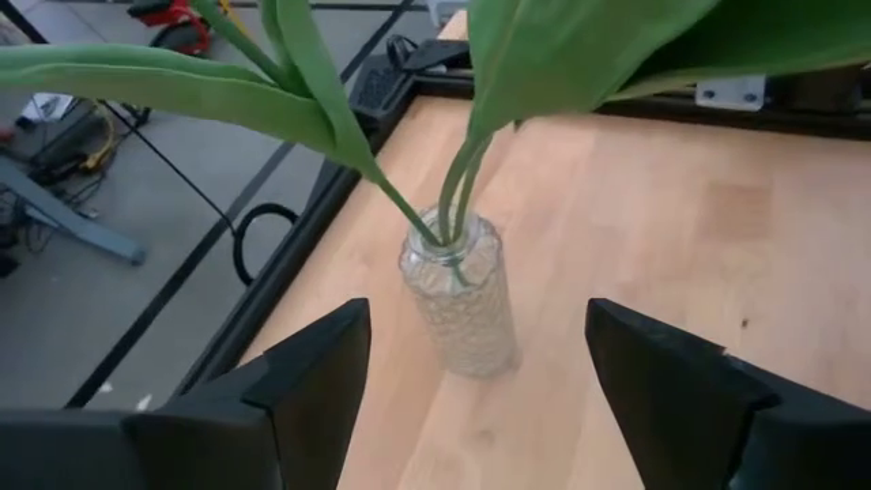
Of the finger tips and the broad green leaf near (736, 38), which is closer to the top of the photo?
the broad green leaf near (736, 38)
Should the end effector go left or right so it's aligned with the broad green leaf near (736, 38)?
right
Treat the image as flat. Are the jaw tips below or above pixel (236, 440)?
above
